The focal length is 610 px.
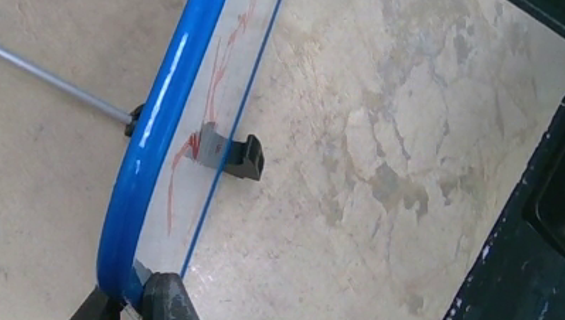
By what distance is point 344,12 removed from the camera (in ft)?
1.317

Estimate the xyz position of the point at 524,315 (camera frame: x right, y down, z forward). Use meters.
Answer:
(0.159, 0.105, 0.436)

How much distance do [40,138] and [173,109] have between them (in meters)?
0.208

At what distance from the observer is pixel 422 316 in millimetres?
392

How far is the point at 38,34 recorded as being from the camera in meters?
0.284

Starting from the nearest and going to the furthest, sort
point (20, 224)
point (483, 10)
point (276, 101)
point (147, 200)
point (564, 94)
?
point (147, 200) < point (20, 224) < point (276, 101) < point (483, 10) < point (564, 94)

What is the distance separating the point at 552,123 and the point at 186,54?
45.6 cm

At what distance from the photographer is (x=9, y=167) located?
0.265 m

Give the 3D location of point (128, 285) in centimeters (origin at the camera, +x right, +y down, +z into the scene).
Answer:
(-2.9, 2.3, 10.9)

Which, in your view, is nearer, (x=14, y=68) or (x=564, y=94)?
(x=14, y=68)

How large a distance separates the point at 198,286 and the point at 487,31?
0.297 metres

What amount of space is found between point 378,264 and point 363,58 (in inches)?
5.08

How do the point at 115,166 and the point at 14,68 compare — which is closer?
the point at 14,68

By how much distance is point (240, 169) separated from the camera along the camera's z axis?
1.036 ft

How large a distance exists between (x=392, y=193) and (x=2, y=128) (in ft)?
0.783

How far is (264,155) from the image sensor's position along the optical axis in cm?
34.7

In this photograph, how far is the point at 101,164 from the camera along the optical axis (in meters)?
0.291

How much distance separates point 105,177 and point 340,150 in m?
0.150

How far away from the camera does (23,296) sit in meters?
0.258

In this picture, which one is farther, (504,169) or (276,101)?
(504,169)

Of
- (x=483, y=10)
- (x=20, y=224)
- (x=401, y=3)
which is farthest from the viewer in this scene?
(x=483, y=10)

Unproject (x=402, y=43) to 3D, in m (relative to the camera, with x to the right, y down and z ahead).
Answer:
(0.076, -0.077, 0.425)

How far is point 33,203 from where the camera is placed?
0.882ft
